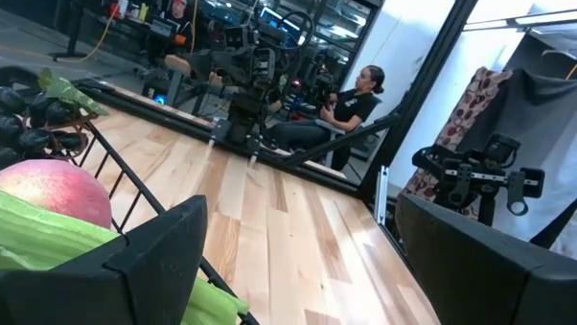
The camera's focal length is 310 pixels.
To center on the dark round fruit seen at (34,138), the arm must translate left.
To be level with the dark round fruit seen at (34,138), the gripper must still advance 10.8 cm.
